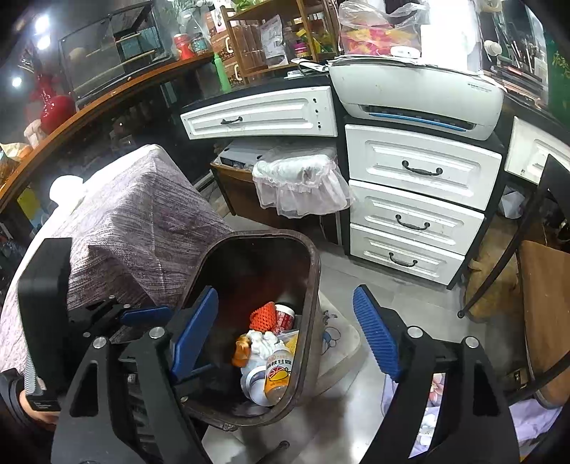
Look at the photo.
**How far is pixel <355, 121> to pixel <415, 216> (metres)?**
0.319 metres

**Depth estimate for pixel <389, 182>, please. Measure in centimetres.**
55.3 centimetres

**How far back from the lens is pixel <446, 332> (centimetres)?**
56.7 centimetres

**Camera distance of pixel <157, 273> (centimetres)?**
27.2 centimetres

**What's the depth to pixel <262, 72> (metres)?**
0.679 metres

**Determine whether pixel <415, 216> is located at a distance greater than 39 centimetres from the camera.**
Yep

